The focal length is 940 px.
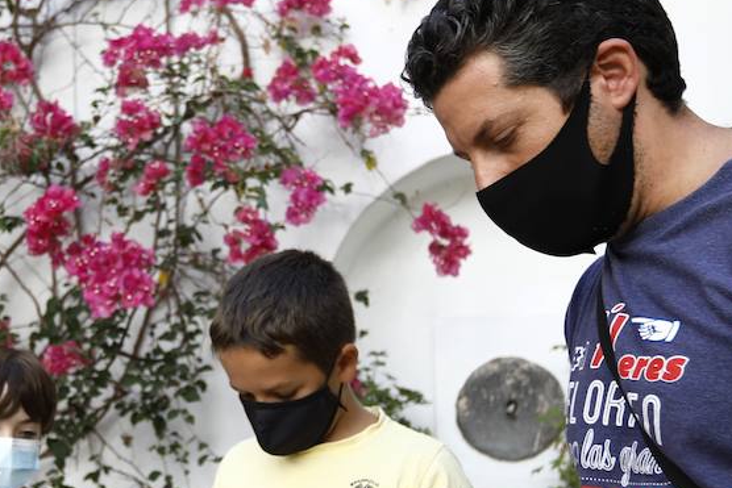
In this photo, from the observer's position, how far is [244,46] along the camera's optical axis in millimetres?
3529

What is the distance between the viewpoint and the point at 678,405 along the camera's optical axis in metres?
1.11

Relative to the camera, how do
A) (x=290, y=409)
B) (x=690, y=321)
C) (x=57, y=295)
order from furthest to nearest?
(x=57, y=295) > (x=290, y=409) > (x=690, y=321)

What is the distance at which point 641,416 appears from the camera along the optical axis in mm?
1145

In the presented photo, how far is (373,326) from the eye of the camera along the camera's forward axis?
3.63 meters

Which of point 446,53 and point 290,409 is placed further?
point 290,409

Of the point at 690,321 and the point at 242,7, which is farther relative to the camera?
the point at 242,7

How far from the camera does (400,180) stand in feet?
11.4

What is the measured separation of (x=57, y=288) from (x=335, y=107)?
127 centimetres

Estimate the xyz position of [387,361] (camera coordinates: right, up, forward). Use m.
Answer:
(0.07, -0.44, 3.58)

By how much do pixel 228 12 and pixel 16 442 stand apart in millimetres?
2037

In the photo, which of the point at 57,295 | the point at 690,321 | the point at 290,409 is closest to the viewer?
the point at 690,321

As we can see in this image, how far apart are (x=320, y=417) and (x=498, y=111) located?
30.8 inches

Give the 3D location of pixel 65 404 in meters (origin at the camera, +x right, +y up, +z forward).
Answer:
(-1.12, -0.59, 3.36)

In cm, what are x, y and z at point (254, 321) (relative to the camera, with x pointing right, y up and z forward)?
(-21, -15, 177)

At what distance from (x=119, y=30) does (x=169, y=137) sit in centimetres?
61

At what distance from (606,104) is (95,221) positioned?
275 centimetres

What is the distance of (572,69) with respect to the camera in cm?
121

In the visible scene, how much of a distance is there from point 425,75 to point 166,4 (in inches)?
105

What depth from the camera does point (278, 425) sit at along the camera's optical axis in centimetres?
178

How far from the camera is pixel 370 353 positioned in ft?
11.7

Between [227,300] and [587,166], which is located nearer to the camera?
[587,166]

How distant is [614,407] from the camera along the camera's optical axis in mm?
1232
